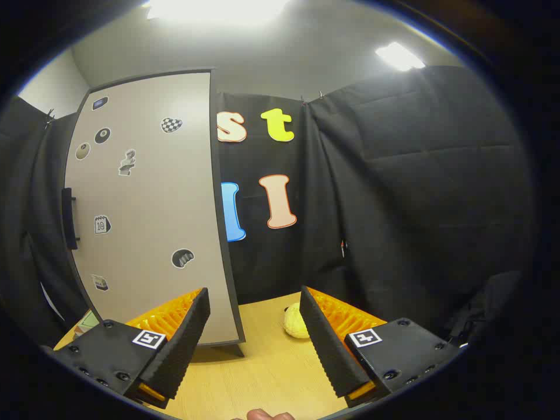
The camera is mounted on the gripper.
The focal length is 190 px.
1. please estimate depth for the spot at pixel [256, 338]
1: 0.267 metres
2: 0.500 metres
2
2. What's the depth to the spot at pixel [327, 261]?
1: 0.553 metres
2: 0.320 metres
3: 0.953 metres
3
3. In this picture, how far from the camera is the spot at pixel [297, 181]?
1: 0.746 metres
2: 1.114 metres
2
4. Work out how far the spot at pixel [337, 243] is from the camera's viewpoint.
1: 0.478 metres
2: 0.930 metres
2
